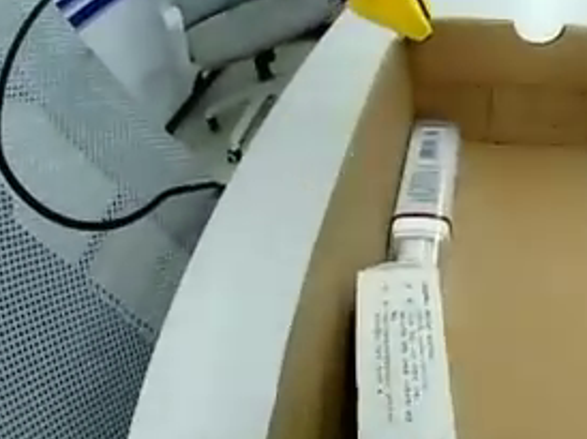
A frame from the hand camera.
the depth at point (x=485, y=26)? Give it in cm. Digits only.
21.9
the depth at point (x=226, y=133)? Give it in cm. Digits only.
186.2
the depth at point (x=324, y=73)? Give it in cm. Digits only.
40.0
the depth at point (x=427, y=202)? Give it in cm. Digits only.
21.0
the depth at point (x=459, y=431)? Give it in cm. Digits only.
15.8
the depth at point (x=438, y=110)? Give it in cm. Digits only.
26.3
